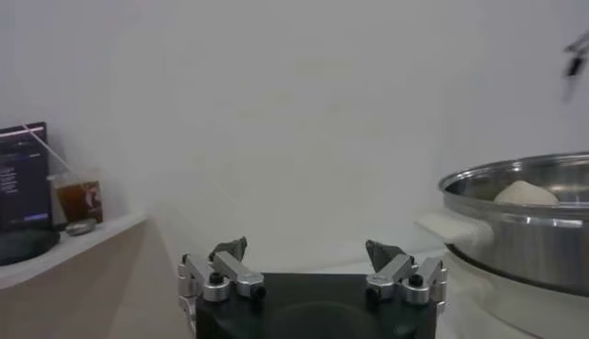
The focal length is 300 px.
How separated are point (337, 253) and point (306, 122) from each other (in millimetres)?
325

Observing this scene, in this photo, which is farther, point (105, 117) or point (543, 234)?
point (105, 117)

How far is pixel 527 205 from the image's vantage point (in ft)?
0.87

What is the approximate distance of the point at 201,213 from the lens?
0.73 meters

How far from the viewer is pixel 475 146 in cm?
69.5

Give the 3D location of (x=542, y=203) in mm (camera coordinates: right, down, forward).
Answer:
(319, 42, 387)

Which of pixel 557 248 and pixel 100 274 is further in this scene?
pixel 100 274

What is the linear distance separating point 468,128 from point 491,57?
16.2cm

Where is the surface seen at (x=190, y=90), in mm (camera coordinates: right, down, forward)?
(-245, -185, 699)

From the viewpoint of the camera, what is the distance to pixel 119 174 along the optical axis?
728mm

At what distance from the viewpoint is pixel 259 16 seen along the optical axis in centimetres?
67.4

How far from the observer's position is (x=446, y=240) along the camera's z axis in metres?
0.30

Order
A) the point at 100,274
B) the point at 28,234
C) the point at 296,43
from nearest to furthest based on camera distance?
the point at 28,234 < the point at 296,43 < the point at 100,274

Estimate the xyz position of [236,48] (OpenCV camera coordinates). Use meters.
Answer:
(-0.136, -0.277, 0.684)

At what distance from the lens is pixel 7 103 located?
716 millimetres

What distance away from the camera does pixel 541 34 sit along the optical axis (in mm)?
655

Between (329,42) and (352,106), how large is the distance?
0.15 m

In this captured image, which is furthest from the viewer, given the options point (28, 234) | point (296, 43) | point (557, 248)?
point (296, 43)

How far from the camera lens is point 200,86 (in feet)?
2.29

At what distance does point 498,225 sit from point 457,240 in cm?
3.9

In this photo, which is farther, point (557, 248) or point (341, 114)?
point (341, 114)

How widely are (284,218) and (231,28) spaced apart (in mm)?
455

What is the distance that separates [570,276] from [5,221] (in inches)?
39.17
